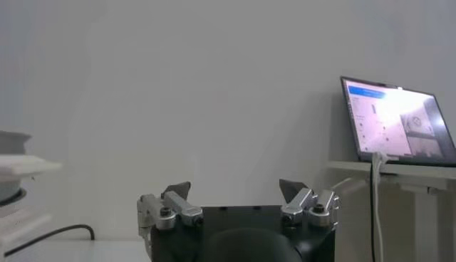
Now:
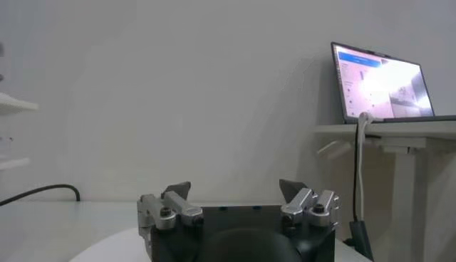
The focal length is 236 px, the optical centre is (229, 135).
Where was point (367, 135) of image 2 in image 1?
[382, 174]
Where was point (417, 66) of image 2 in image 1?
[432, 97]
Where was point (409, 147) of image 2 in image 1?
[429, 187]
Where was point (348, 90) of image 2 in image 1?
[361, 124]
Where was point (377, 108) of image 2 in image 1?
[392, 142]
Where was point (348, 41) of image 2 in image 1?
[357, 75]
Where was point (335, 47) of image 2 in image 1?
[345, 81]
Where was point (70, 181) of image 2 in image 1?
[86, 219]
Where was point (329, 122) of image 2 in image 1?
[342, 156]
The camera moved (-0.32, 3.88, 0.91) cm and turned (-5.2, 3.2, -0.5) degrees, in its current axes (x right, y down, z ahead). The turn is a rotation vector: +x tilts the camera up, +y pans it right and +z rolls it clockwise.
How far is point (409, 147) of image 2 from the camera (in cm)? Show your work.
Same point in image 1: (429, 187)
Lens distortion: small
With the camera's turn undone = (429, 187) rotated by (5.2, -3.2, 0.5) degrees = (404, 165)
Disparity in y = 165 - 147 = 18 px
Pixels from centre = 165 - 135 = 30 px
Depth = (focal length × move down - pixels from centre × move ahead) / disparity = (236 × 3.88 - 30 × 0.91) / 18 = (915.68 - 27.3) / 18 = 888.38 / 18 = 49.4 cm
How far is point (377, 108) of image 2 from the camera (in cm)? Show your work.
Same point in image 1: (392, 142)
Lens distortion: small
With the camera's turn undone = (392, 142) rotated by (5.2, -3.2, 0.5) degrees = (373, 122)
Disparity in y = 122 - 108 = 14 px
Pixels from centre = 122 - 135 = -13 px
Depth = (focal length × move down - pixels from centre × move ahead) / disparity = (236 × 3.88 - (-13) × 0.91) / 14 = (915.68 - (-11.83)) / 14 = 927.51 / 14 = 66.3 cm
